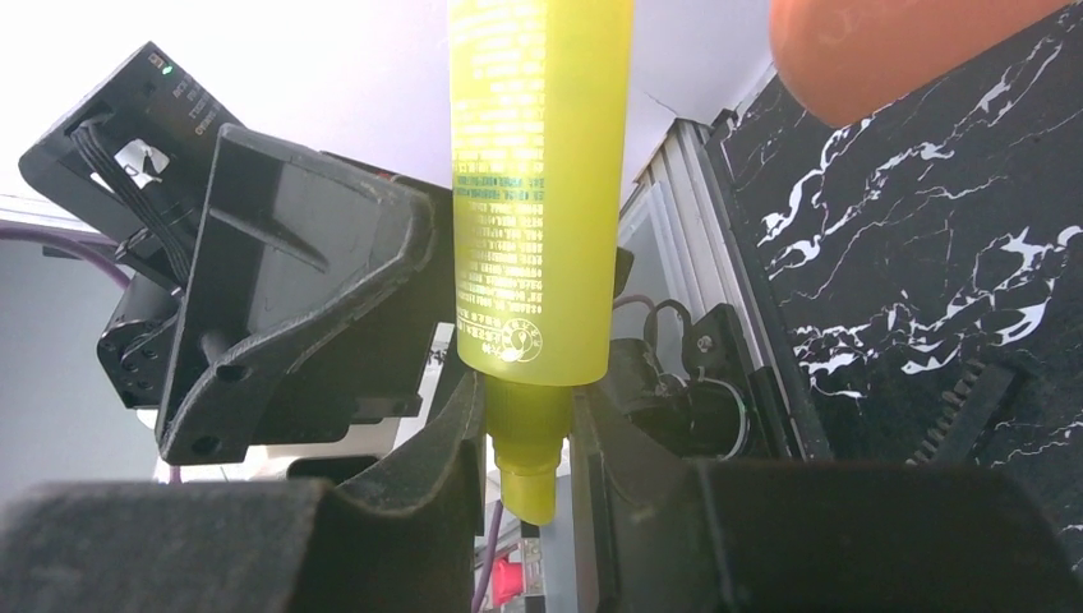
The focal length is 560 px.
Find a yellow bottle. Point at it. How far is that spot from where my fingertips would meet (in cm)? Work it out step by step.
Where the fingertips would meet: pixel (535, 383), depth ≈ 14.9 cm
Yellow bottle: pixel (539, 50), depth ≈ 10.7 cm
Ahead = object depth − fingertip depth = 10.7 − 14.9 = -4.2 cm
Right of the fingertips ≈ 0.1 cm
Down from the fingertips ≈ -7.0 cm
Distance = √(ahead² + right² + down²) = √((-4.2)² + 0.1² + (-7.0)²) = 8.2 cm
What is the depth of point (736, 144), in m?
0.501
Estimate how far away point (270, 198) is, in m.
0.151
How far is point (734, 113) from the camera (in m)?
0.522
